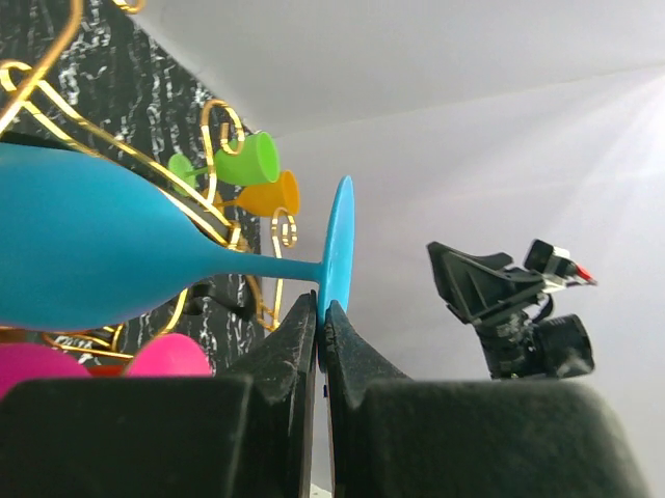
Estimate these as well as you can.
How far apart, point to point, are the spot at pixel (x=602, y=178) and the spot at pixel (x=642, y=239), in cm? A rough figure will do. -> Close to 14 centimetres.
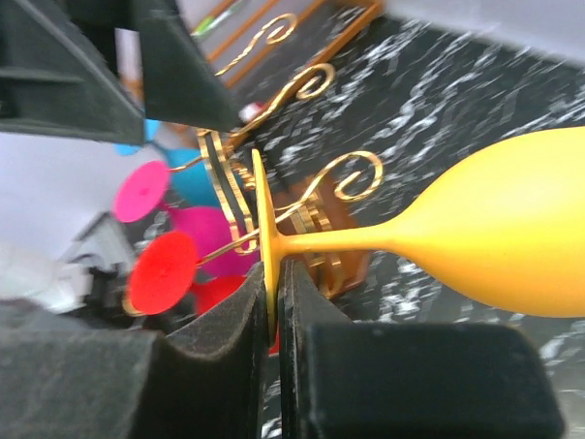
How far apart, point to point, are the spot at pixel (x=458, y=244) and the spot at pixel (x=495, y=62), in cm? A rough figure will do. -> Close to 61 centimetres.
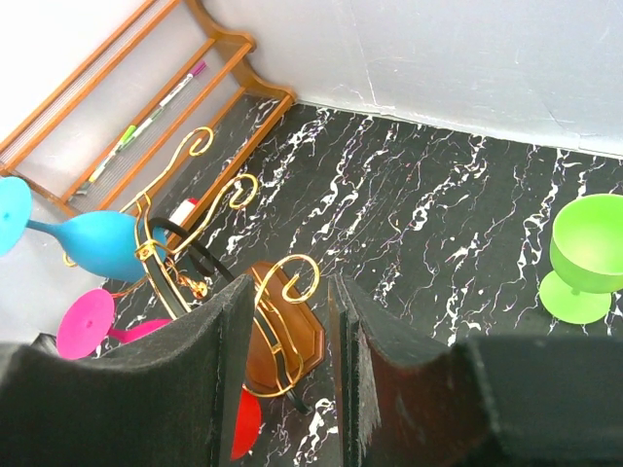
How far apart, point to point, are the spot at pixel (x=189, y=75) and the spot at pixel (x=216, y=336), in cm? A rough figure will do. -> Close to 82 centimetres.
